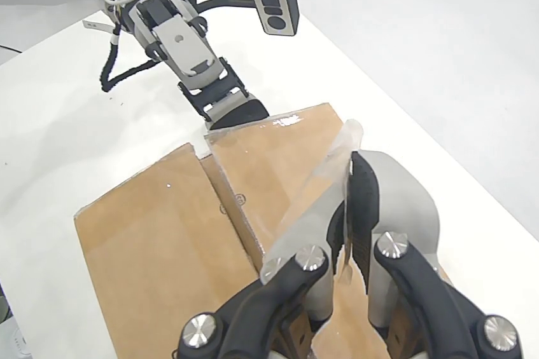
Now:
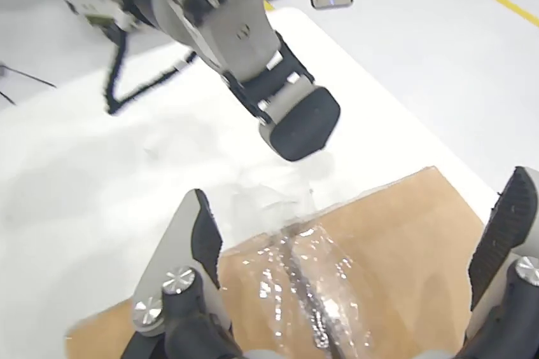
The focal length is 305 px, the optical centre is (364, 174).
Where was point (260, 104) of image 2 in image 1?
moved
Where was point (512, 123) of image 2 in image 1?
[473, 58]
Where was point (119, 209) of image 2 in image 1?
[99, 152]
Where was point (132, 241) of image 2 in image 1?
[113, 176]
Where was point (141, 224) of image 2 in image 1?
[118, 162]
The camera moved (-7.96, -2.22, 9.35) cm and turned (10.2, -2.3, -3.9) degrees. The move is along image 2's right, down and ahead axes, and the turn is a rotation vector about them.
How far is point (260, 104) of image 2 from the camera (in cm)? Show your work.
Same point in image 1: it moved, so can't triangulate
Depth by eye ≈ 19.8 cm
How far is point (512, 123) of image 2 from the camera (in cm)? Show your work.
Same point in image 1: (473, 58)
Lens distortion: small
Corrected for the turn = (473, 58) rotated by (-10.2, 2.3, 3.9) degrees = (487, 123)
Parallax in x = 487 - 512 = -25 px
Pixels from centre = 487 - 364 = 123 px
Depth = (focal length * move right - pixels from centre * move ahead) / parallax = (305 * (-7.96) - 123 * 9.35) / (-25) = (-2427.8 - 1150.05) / (-25) = -3577.85 / (-25) = 143.1 cm
